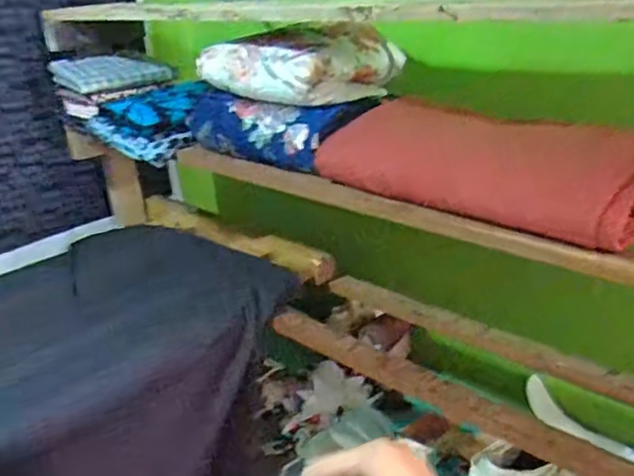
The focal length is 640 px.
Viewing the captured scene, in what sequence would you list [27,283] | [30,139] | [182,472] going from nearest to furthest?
[182,472] → [27,283] → [30,139]

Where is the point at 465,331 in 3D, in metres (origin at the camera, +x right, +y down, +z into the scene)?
(0.225, 0.143, 0.971)

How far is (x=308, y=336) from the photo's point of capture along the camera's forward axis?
0.927 m

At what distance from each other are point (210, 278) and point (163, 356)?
0.161 m

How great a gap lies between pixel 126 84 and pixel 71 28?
0.169m

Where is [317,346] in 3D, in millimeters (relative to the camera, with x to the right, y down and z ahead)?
(1, 157, 920)

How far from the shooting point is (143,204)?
1.404 metres

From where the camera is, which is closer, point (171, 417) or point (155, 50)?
point (171, 417)

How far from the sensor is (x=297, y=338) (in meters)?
0.937

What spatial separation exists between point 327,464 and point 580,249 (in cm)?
37.0

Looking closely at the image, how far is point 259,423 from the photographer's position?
1112mm

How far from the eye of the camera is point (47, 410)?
86.8cm

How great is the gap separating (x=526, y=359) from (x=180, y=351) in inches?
19.52

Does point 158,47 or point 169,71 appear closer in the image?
point 169,71

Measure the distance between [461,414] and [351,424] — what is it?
28.8 cm

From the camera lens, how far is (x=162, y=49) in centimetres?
144.4

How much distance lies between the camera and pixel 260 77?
2.862ft

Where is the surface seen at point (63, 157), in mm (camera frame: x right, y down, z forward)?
(-529, -167, 1333)

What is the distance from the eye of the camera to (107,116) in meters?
1.047

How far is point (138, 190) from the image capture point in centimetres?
140.1

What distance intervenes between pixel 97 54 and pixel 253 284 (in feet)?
1.952

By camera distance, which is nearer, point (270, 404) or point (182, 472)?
point (182, 472)

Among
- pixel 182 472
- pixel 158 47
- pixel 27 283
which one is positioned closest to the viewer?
pixel 182 472
